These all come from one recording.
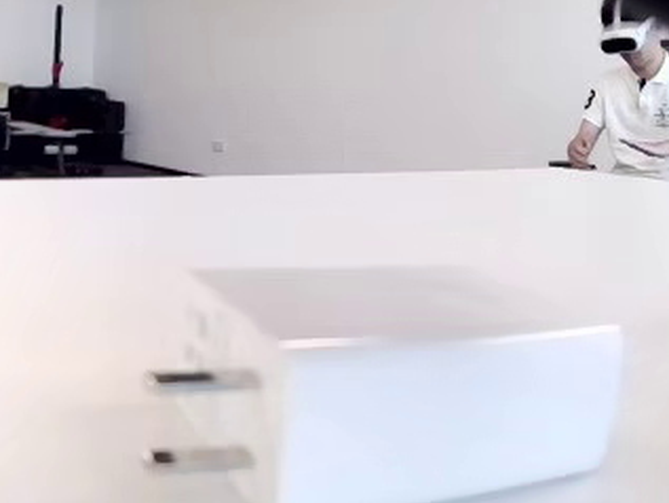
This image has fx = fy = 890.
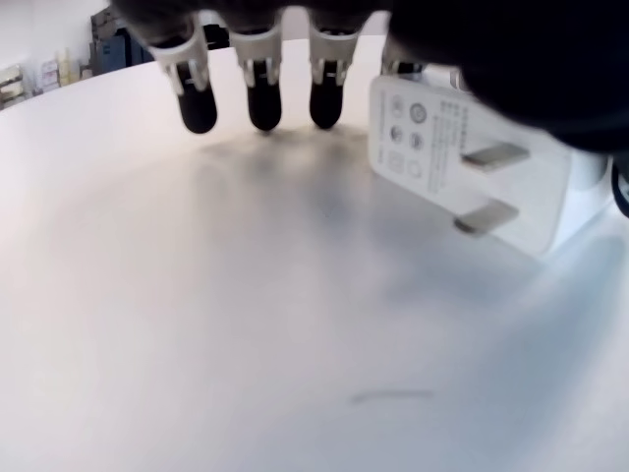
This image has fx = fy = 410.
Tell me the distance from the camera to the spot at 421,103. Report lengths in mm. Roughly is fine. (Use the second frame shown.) 102 millimeters
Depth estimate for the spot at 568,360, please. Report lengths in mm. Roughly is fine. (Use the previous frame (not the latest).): 136 millimeters
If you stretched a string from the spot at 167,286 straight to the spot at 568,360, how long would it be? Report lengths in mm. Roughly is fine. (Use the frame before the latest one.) 177 millimeters
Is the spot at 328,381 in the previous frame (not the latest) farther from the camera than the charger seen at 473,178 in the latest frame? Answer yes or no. Yes
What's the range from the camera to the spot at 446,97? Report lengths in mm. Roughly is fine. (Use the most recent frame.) 94 millimeters
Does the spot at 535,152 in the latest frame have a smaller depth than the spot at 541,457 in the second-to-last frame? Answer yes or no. Yes
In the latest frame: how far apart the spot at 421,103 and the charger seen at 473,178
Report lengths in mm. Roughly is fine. 24 millimeters
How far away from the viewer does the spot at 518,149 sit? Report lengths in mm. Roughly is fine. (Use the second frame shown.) 80 millimeters
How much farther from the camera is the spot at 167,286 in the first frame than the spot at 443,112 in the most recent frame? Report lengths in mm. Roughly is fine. 190 millimeters
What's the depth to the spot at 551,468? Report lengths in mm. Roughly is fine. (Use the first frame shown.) 143 millimeters
